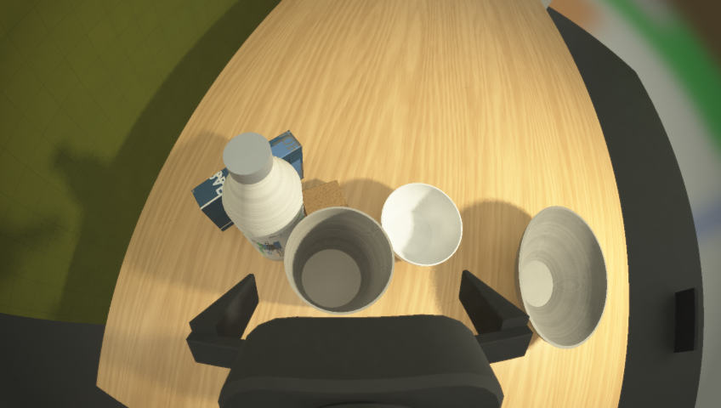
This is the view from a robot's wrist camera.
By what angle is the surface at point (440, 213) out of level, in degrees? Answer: around 59 degrees
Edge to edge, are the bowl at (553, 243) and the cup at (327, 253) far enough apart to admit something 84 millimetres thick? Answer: yes
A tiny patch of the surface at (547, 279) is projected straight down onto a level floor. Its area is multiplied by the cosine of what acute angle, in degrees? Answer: around 0 degrees
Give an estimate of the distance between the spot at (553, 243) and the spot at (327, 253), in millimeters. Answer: around 323 millimetres
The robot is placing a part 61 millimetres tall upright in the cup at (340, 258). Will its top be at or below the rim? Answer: yes
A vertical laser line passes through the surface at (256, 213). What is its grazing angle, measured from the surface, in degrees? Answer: around 28 degrees
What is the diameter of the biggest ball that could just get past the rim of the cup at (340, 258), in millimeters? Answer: around 78 millimetres
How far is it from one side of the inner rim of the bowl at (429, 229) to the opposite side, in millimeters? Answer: around 94 millimetres
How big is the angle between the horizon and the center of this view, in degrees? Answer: around 66 degrees
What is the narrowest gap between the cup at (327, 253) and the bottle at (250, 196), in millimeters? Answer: around 7 millimetres
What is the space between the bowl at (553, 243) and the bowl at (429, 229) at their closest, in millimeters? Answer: around 71 millimetres
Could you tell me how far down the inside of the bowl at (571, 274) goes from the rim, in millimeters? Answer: around 68 millimetres
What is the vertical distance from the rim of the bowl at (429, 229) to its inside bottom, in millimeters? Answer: around 40 millimetres
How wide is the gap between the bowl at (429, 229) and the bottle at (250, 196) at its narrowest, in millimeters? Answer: around 80 millimetres
